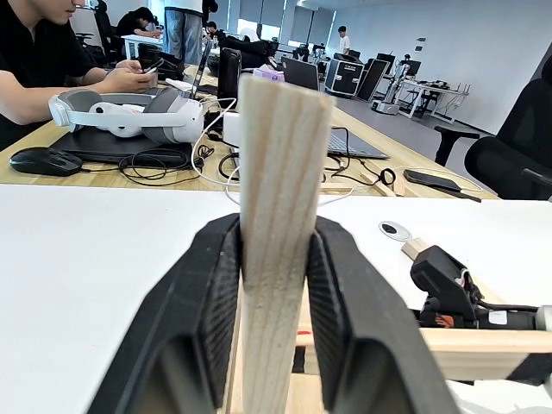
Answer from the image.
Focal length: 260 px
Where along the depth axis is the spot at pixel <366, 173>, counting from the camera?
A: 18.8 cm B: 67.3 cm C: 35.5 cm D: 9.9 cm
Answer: B
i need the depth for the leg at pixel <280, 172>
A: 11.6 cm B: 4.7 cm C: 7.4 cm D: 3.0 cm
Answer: C
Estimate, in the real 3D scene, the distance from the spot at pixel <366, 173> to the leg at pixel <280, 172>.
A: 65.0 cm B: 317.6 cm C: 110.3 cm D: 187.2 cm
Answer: A
